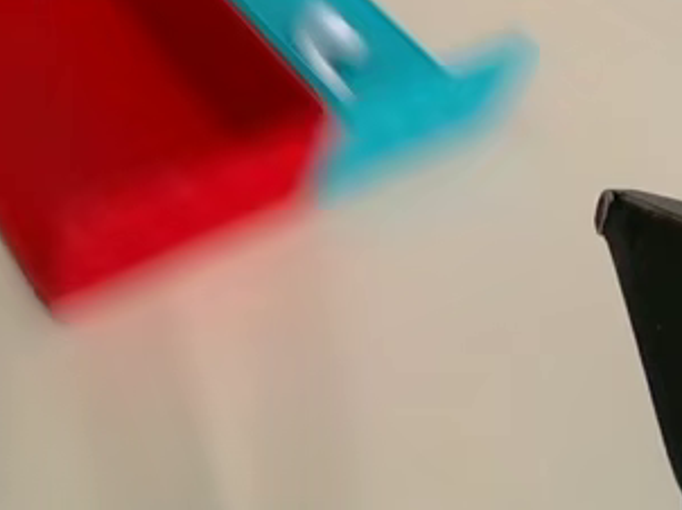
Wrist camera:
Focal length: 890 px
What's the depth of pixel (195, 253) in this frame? It's roughly 236 millimeters from the lens.
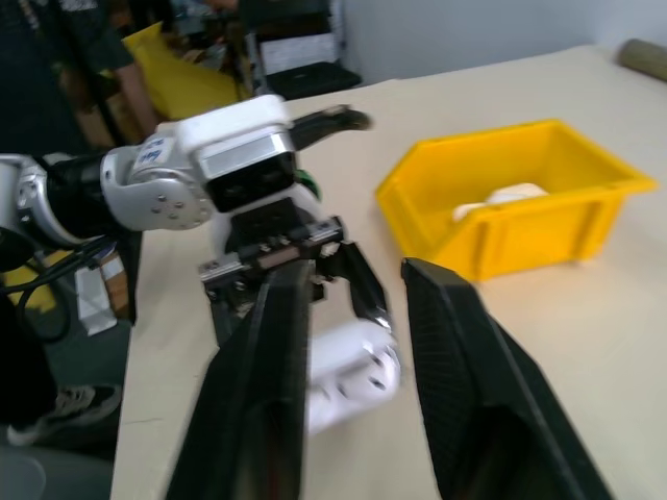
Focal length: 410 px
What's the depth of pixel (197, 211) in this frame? It's roughly 267 millimeters from the lens.
